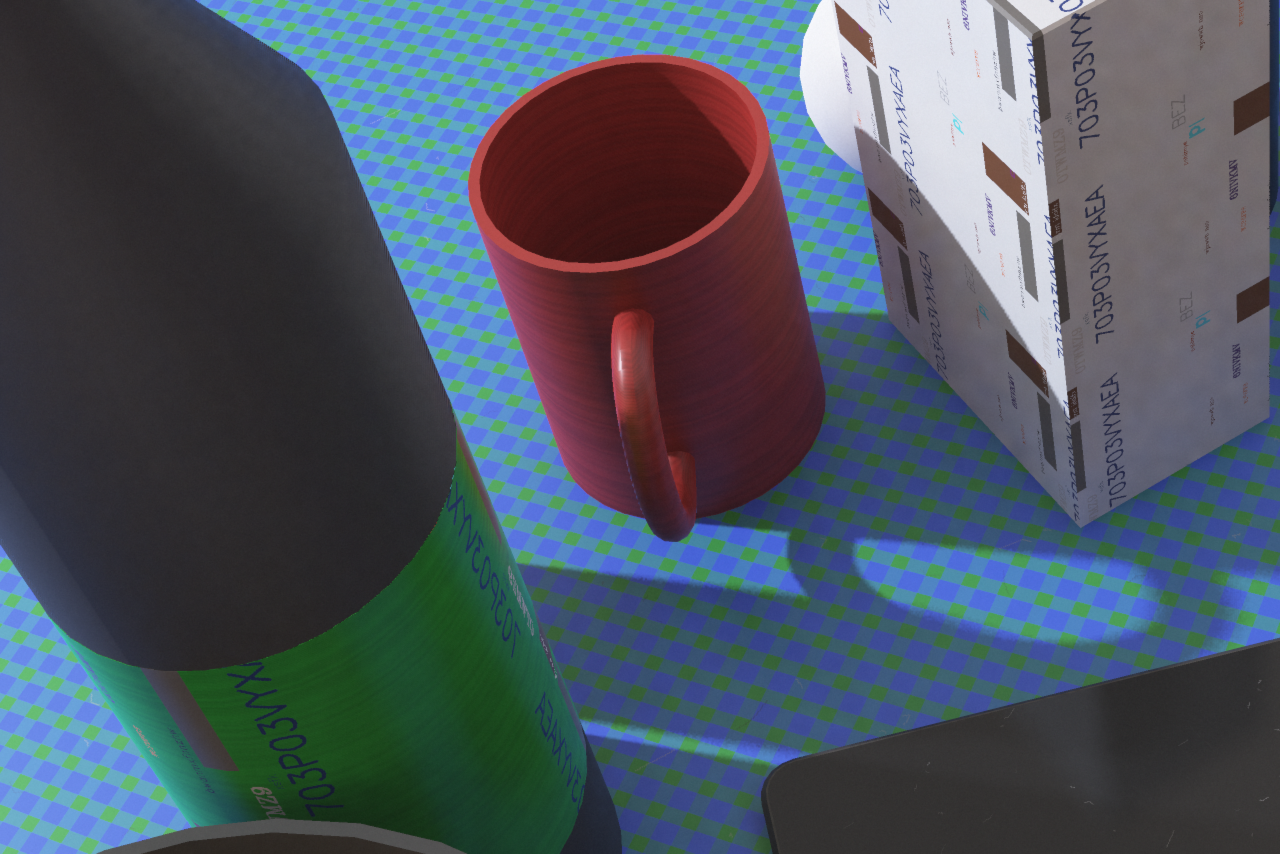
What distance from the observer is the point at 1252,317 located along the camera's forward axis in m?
0.581

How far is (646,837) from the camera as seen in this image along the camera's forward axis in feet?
1.878

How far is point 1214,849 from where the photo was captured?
53.1cm

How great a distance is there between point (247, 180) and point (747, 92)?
23.2 cm

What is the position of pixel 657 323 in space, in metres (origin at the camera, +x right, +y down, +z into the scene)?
(0.004, -0.025, 0.573)

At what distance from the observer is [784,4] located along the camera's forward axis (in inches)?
29.81

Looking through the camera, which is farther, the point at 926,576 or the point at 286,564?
the point at 926,576

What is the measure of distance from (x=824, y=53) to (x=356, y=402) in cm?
28.6

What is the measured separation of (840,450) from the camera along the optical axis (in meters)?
0.636

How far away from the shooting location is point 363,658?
44.3 centimetres

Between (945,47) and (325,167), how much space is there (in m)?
0.181

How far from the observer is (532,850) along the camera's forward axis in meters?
0.517

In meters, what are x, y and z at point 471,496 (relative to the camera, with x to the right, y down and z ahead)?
(-0.033, 0.014, 0.462)

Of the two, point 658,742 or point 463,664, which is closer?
point 463,664

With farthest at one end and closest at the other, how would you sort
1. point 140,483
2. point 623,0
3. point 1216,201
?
point 623,0, point 1216,201, point 140,483

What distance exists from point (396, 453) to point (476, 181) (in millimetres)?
175

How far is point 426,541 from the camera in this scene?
443mm

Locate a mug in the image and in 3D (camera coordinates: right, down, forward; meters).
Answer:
(663, 310), at (0.006, -0.028, 0.570)
